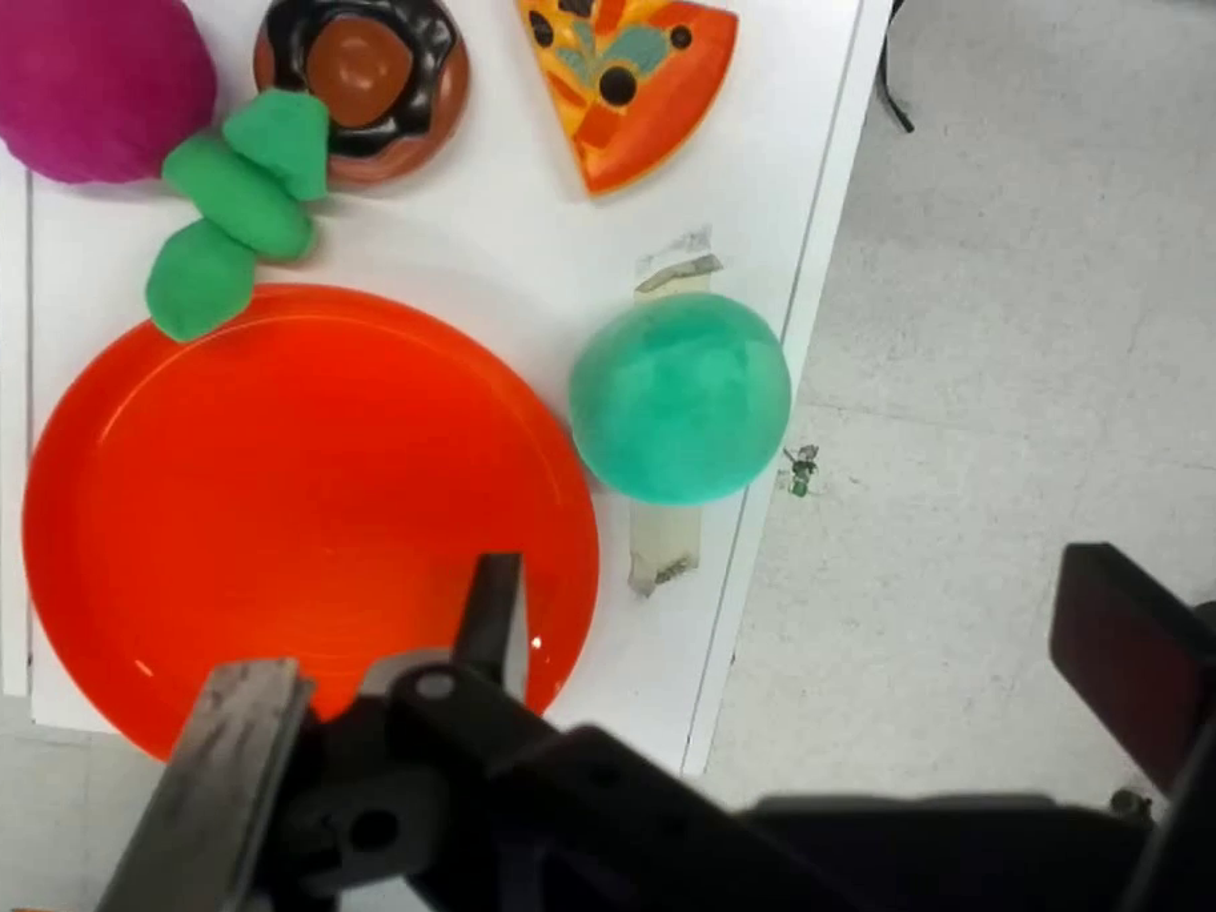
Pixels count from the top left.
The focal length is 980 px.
Operator: The smooth teal-green ball less wide than 14 centimetres?
Robot: Yes.
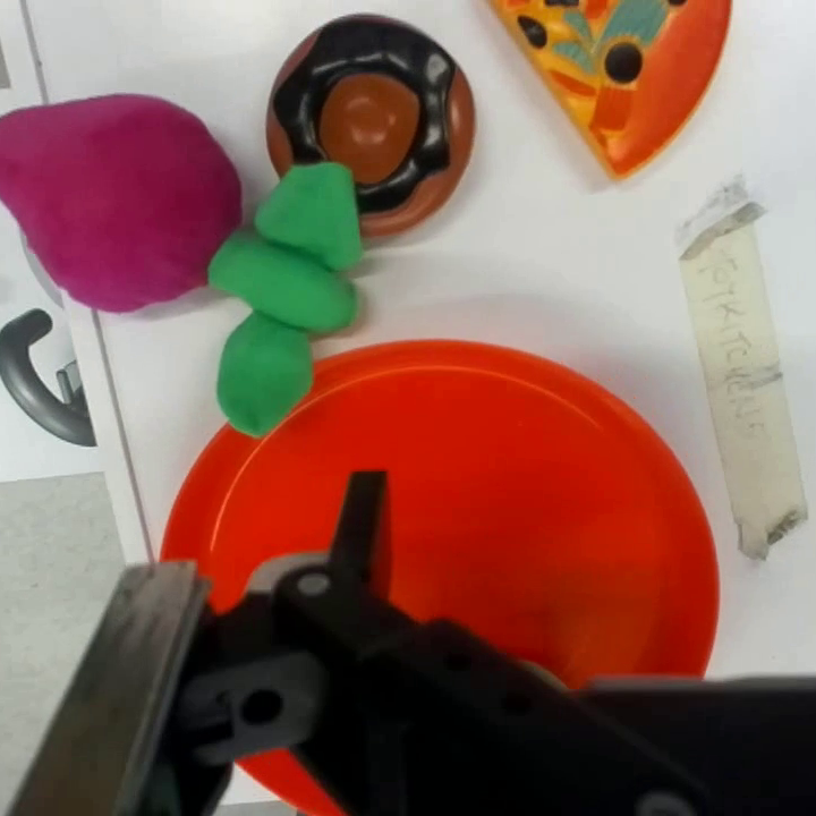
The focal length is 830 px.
Operator: The magenta-pink plush less wide than 3 centimetres?
Robot: No.
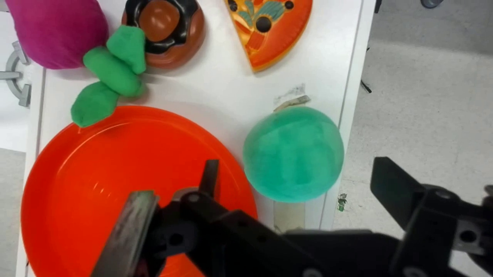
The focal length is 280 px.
Operator: The ball seen at column 293, row 147 less wide than 4.3 centimetres?
Robot: No.
